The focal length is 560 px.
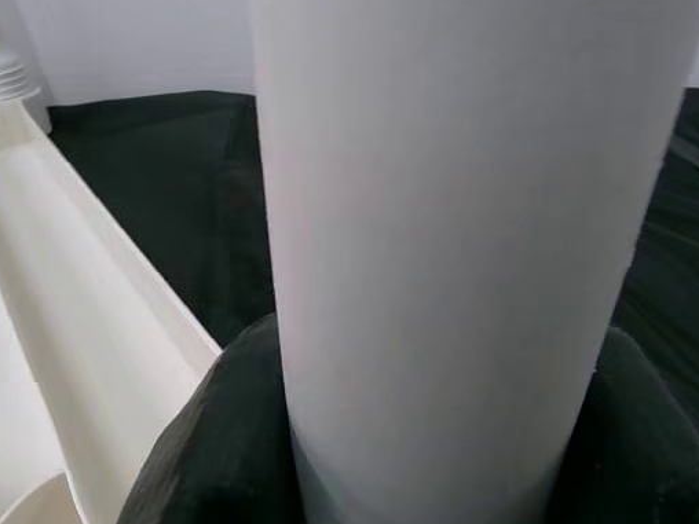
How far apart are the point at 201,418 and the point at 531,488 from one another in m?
0.038

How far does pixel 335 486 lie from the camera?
0.061 m

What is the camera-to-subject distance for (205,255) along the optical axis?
0.824 feet

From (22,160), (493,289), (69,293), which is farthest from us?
(22,160)

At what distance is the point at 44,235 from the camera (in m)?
0.255

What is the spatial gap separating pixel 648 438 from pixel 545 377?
0.016 metres

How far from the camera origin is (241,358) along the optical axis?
70 mm

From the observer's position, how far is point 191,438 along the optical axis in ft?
0.198

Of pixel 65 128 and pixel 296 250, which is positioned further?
pixel 65 128

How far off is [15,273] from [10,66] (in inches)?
8.91

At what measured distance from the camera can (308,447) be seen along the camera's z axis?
61 mm

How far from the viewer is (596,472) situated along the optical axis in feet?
0.203

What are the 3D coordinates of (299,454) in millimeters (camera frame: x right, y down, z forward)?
(-6, 22, 64)

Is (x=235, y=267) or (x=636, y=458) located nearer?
(x=636, y=458)

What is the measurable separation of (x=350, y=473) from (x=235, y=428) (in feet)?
0.043

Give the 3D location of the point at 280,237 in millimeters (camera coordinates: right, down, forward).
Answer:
(-7, -3, 57)

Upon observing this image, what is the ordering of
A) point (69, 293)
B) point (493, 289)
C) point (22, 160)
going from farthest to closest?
point (22, 160) > point (69, 293) > point (493, 289)

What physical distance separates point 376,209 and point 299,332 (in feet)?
0.051

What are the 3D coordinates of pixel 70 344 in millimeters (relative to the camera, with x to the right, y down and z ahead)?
(-95, 28, 191)

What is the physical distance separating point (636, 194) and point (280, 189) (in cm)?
3.4

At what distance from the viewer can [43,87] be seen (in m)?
0.413

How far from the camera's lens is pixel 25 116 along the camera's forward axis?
36.1 centimetres

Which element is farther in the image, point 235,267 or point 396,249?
point 235,267
